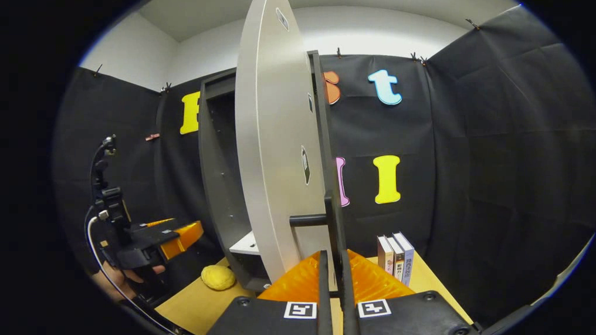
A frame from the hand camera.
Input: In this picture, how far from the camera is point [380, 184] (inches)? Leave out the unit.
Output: 35.7
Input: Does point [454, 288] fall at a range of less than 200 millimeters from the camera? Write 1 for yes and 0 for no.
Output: 0
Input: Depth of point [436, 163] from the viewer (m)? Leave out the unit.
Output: 0.859
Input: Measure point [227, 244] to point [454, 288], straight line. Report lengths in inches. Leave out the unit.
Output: 47.2
